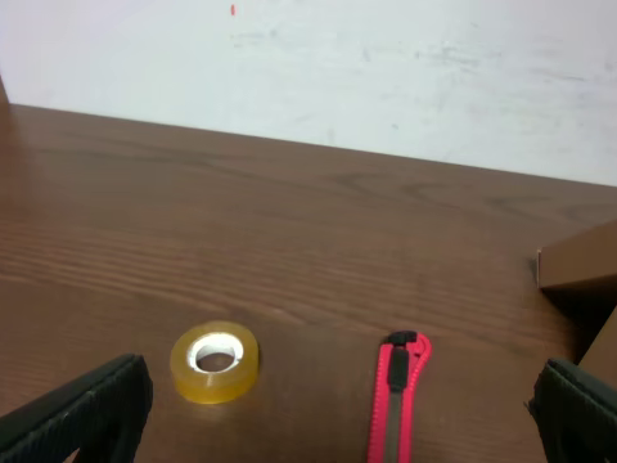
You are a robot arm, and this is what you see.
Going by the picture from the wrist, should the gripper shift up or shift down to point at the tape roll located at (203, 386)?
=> Down
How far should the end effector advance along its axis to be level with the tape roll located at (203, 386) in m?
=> Roughly 0.119 m
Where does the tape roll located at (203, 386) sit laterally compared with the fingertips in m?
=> Left 0.084 m
